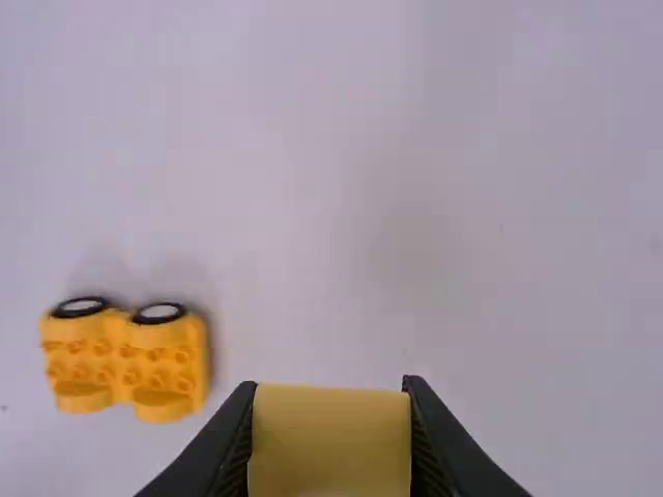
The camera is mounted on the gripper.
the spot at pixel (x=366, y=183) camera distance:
20.3 cm.
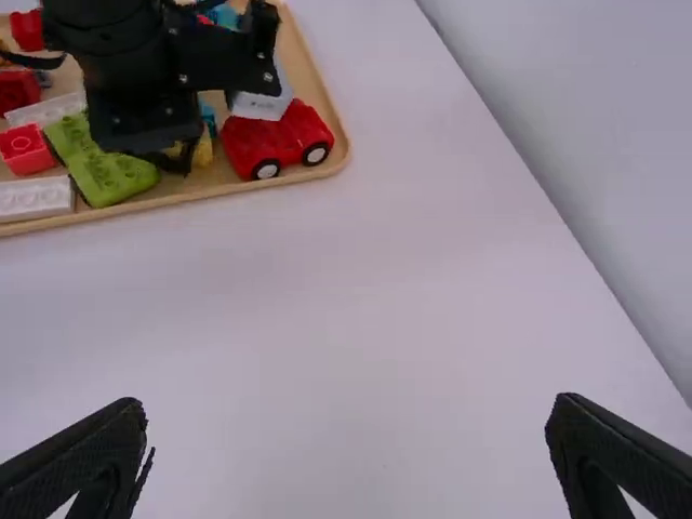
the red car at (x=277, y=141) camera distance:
36.4 cm.
